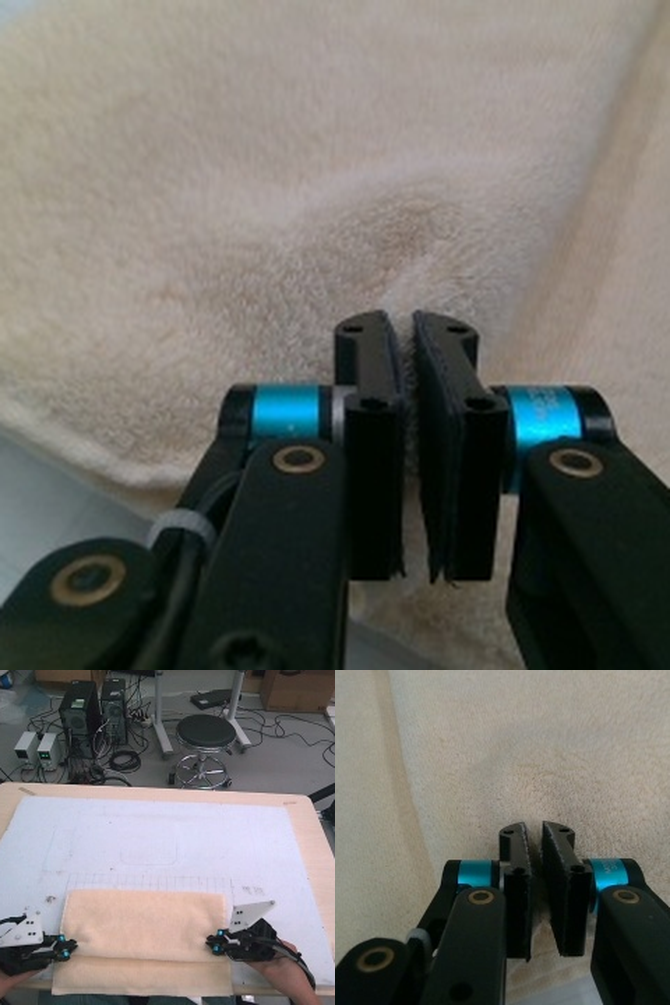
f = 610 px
the towel near (169, 210) depth - 14.5 cm.
pixel (185, 271) camera depth - 13.3 cm.
pixel (545, 423) compared to pixel (32, 400), nearer - Pixel (545, 423).
pixel (334, 283) depth estimate - 13.1 cm.
